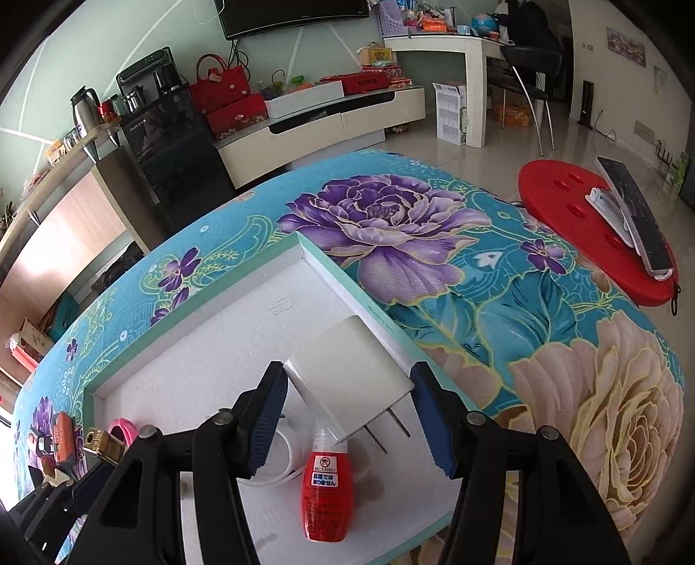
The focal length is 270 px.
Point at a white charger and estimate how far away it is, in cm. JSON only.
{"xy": [346, 377], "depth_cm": 10.2}
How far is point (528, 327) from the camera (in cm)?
15.5
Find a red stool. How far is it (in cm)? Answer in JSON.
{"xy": [554, 189], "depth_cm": 26.1}
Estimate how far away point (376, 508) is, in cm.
11.4
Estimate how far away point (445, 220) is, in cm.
23.8
